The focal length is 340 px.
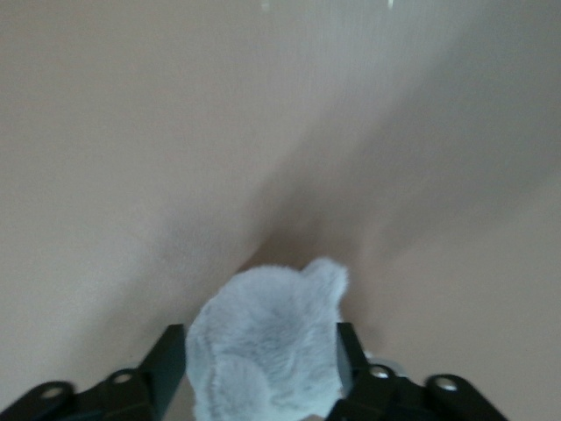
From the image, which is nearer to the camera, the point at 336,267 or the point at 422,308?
the point at 336,267

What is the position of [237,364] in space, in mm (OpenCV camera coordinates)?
(-20, 68, 152)

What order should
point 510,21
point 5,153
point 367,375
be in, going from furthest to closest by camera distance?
point 5,153
point 510,21
point 367,375

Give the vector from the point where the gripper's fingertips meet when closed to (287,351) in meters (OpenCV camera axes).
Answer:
(0.013, 0.006, -0.005)

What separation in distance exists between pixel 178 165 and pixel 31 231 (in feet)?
0.365

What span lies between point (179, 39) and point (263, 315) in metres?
0.162

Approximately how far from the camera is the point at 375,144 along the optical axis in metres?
0.201

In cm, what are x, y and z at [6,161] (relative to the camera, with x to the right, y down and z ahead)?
(-17.7, -3.2, 21.5)

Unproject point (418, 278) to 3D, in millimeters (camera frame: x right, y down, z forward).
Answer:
(87, 42, 215)

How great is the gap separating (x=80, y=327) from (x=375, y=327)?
20.3 cm

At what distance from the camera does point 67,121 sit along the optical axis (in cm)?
20.8

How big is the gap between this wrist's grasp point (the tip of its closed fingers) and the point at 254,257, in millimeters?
62

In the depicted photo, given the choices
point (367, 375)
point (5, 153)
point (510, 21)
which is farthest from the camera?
point (5, 153)

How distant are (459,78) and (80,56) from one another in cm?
22.2

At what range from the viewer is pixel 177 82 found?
20.0 cm

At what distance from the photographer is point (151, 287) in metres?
0.226

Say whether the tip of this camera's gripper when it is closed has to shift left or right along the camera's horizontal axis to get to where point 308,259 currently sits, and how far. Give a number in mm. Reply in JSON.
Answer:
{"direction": "right", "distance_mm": 27}

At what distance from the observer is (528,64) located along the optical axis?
18.8cm

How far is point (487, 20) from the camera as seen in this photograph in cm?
18.5

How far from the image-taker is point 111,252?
0.223m

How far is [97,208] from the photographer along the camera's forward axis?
0.218 m

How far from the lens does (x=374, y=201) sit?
0.681 feet

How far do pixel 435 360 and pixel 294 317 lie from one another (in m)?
0.125

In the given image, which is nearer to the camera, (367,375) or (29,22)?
(367,375)

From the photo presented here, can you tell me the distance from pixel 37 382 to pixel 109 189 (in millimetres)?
159

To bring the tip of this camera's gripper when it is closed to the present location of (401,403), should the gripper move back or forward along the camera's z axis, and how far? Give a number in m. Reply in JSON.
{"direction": "back", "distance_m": 0.062}
